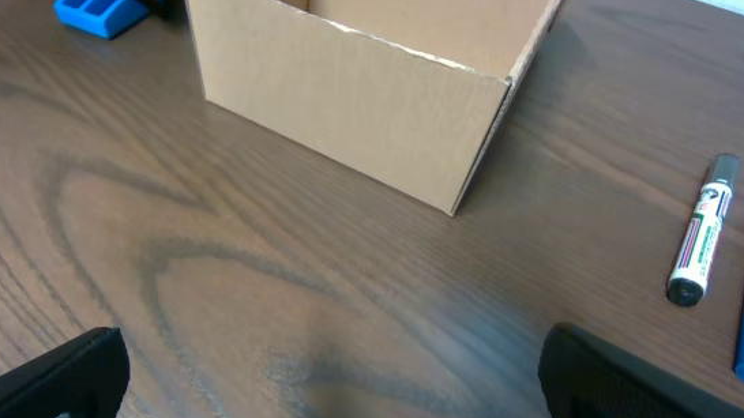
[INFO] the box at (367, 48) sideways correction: Right 0.7 inches.
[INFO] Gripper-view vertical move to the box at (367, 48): Up.
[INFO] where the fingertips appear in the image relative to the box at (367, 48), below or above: Below.
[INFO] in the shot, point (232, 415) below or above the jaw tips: Below.
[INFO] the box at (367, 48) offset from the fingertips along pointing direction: 6.1 inches.
